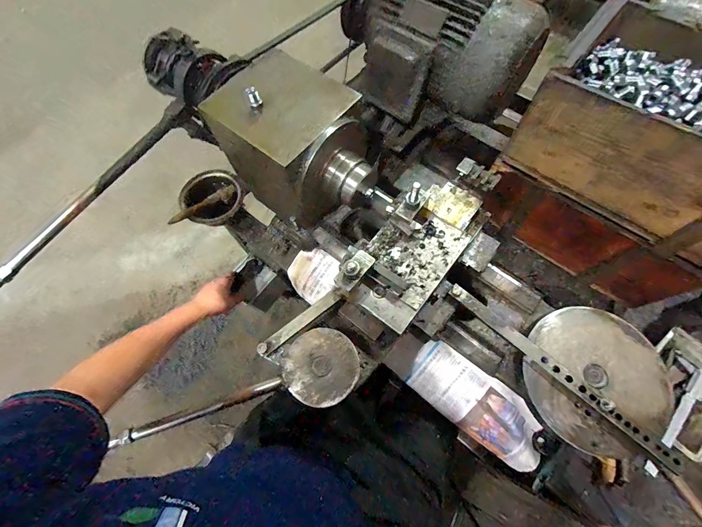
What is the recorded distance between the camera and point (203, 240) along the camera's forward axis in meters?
1.615

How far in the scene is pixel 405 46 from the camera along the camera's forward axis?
1.774 feet

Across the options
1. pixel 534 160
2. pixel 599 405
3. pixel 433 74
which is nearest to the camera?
pixel 599 405

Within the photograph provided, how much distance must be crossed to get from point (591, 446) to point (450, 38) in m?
0.639

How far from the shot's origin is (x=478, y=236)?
514 mm

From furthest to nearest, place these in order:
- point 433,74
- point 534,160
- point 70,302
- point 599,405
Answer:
point 70,302
point 433,74
point 534,160
point 599,405

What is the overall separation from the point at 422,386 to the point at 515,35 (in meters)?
0.599

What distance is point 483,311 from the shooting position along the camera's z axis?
45.3cm

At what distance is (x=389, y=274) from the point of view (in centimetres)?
43.4

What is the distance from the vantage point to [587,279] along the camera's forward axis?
23.05 inches

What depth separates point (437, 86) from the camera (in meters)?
0.565

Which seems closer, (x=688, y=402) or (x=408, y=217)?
(x=408, y=217)

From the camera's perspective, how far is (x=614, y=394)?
41.3 cm

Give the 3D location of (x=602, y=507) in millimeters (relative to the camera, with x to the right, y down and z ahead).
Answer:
(393, 381, 492)

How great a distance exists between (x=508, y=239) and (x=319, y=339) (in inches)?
17.52

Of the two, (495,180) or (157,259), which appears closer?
(495,180)

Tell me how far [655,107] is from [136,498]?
76.6cm

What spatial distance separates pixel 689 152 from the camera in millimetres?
369

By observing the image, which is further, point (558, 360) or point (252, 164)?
point (252, 164)

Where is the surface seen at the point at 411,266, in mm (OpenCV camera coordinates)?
(84, 4, 439)

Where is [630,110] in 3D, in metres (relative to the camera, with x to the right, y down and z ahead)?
(0.349, -0.190, 0.393)

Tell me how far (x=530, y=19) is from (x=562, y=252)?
0.398m

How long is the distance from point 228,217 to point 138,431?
417mm
